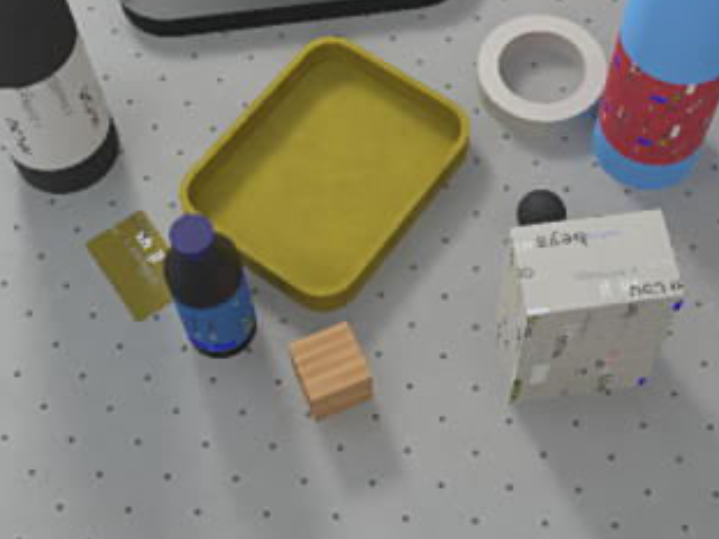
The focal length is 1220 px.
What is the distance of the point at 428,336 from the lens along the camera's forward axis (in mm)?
951

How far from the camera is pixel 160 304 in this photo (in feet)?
3.18

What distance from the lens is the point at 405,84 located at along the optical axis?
1.02m

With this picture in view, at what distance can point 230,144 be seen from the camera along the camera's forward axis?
1008 millimetres

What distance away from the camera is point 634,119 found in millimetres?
919

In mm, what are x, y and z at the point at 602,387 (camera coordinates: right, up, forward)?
(183, -88, 919)

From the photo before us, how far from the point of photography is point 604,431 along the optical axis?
35.97 inches

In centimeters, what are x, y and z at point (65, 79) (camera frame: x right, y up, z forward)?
(-21.6, 14.0, 89.7)

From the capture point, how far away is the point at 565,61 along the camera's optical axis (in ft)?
3.47

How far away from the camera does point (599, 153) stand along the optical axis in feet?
3.29

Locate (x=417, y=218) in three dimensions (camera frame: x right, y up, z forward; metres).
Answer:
(0.047, 0.042, 0.993)

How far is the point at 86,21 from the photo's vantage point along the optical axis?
109.3 centimetres
